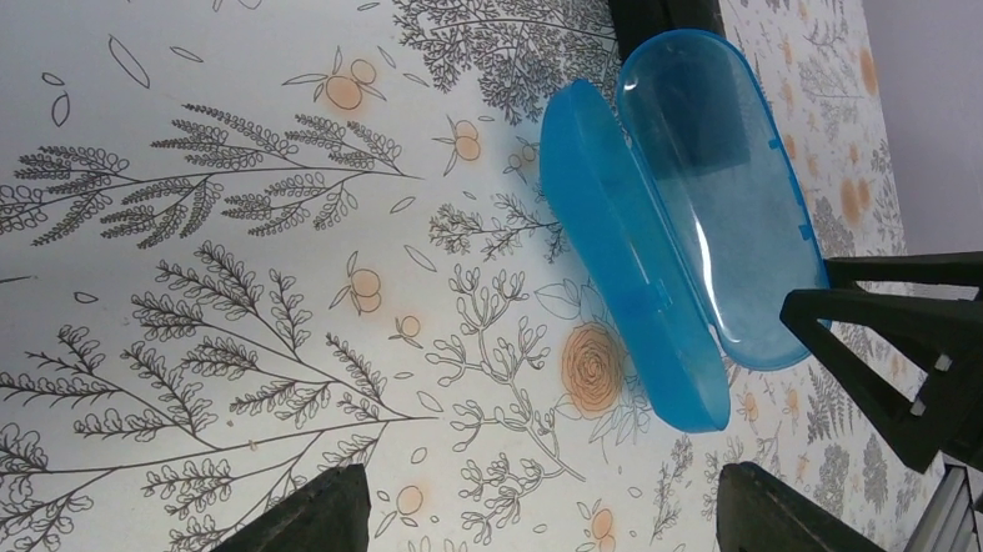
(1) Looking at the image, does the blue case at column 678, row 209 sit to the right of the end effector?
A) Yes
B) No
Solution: A
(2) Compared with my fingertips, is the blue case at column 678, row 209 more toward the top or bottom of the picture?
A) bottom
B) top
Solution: B
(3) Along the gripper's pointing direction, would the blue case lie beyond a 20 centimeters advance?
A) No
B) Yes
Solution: A
